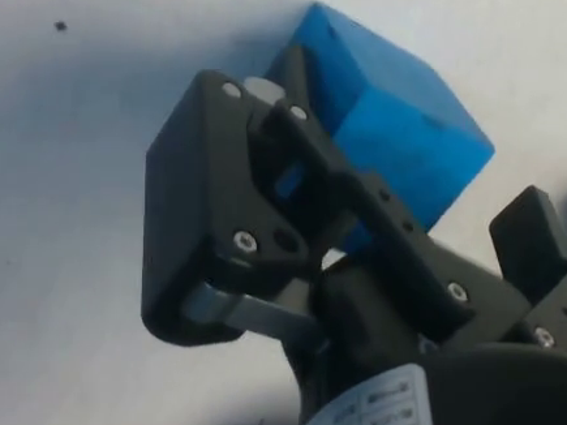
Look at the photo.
please estimate depth for the blue cube at (394, 119)
20.7 cm from the camera.
Checking: how far is pixel (213, 267) from my camera right now?
Depth: 13.2 cm.
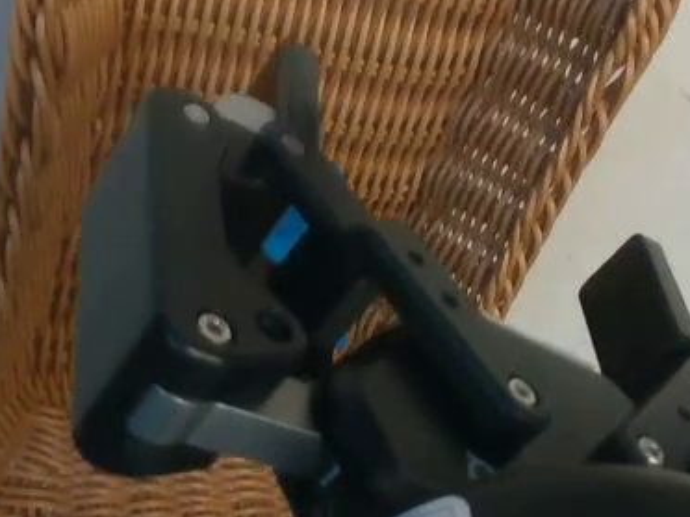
please estimate depth for the basket at (32, 199)
35.6 cm from the camera.
Checking: how far is pixel (60, 273) from my camera right now?
Depth: 42.7 cm.
